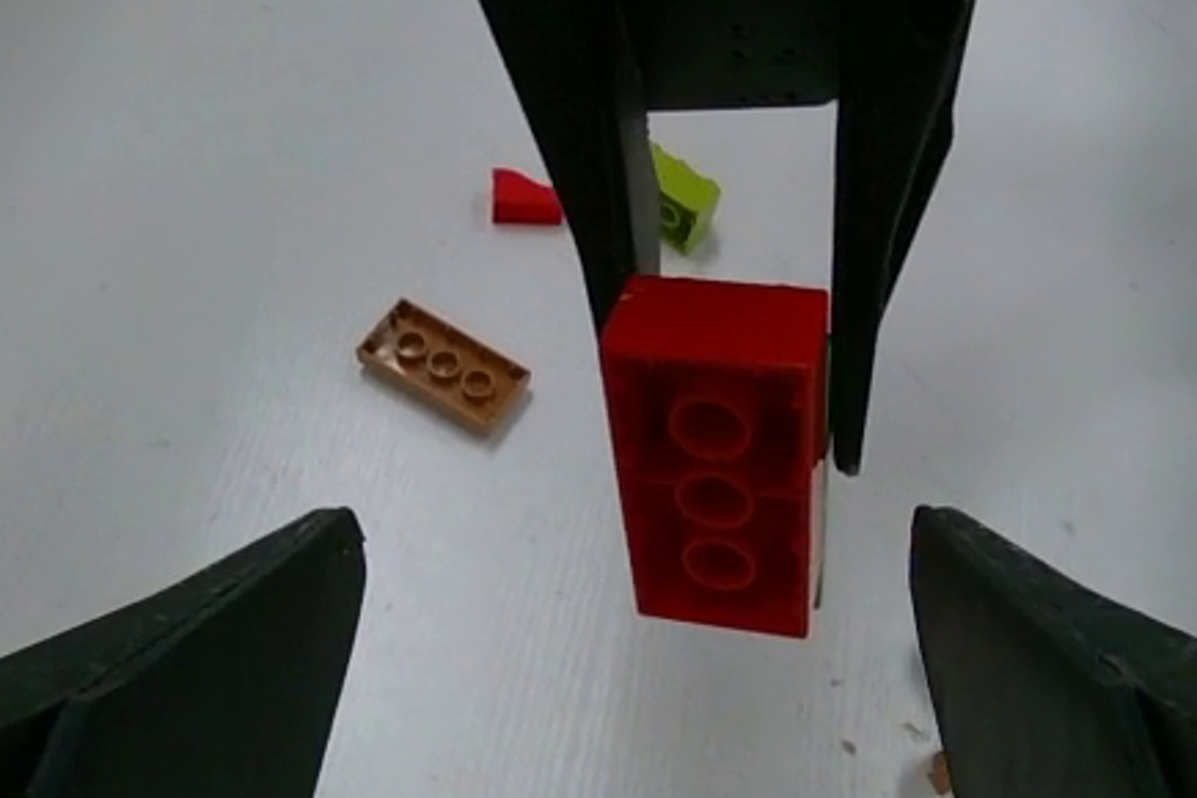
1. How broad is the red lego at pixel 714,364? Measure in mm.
From the image, the width of the red lego at pixel 714,364 is estimated at 33 millimeters.
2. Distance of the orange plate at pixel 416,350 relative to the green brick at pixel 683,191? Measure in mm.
The distance from the green brick at pixel 683,191 to the orange plate at pixel 416,350 is 137 millimeters.
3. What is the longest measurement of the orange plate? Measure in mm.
The true length of the orange plate, not its pixel size, is 67 millimeters.
